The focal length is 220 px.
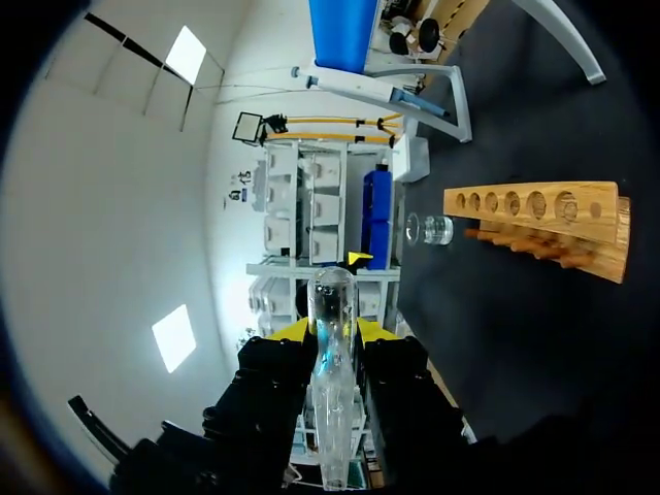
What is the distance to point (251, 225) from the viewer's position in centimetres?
239.0

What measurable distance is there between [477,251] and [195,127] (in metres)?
2.780

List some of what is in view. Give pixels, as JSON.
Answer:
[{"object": "tube", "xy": [332, 372]}, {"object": "small glass beaker", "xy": [432, 230]}, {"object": "rack", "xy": [541, 221]}]

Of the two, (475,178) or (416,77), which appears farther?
(416,77)

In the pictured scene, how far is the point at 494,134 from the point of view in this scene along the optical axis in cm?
23.1

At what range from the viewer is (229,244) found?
2433 mm

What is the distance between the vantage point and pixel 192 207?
2.115 meters

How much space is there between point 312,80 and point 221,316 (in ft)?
10.112

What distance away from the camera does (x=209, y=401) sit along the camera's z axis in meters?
2.077

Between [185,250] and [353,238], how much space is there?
75.92 inches

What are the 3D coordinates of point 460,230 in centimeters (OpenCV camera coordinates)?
(23.6, -2.0, 36.0)

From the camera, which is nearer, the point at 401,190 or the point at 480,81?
the point at 480,81

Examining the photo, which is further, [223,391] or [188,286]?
[223,391]

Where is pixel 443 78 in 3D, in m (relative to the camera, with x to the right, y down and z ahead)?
(0.245, -0.363, 0.339)

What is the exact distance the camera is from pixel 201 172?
2217 mm

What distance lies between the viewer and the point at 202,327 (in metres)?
2.289

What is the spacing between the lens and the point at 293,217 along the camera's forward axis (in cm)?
182.9

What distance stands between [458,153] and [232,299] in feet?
9.368
